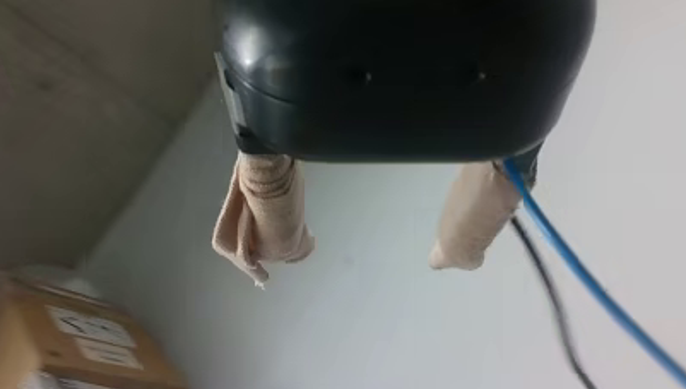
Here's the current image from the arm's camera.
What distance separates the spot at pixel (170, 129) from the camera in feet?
7.2 feet
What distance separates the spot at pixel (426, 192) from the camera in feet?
4.3 feet
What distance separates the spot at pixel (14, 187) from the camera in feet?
6.0 feet
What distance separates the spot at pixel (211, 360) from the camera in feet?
4.7 feet
